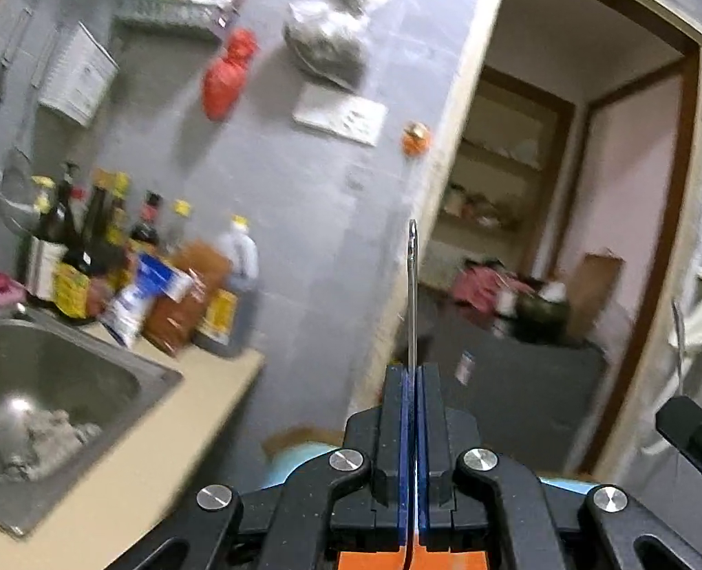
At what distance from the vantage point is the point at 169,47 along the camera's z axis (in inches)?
30.56

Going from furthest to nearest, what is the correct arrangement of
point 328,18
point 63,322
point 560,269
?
point 560,269 → point 328,18 → point 63,322

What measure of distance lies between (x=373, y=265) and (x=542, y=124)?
1832mm

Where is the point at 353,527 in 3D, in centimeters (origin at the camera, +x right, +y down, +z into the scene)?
(-0.1, 4.5, 6.9)

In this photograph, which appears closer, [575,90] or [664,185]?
[664,185]

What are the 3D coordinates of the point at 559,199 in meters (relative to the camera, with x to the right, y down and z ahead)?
(1.090, -0.451, 1.995)

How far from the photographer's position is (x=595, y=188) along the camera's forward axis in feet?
5.552

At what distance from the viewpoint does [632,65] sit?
145.7cm

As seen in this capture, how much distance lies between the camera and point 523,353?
1246mm

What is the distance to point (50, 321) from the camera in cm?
59.7

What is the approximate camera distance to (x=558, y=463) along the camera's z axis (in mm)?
1302

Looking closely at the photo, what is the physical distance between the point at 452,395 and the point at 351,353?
649 millimetres

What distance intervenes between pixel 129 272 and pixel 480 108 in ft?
6.629

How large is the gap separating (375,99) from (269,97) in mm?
218

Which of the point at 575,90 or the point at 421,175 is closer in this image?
the point at 421,175

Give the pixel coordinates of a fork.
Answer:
(411,313)

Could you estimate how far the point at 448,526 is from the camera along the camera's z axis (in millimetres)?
67

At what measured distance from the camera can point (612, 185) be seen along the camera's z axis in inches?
60.99
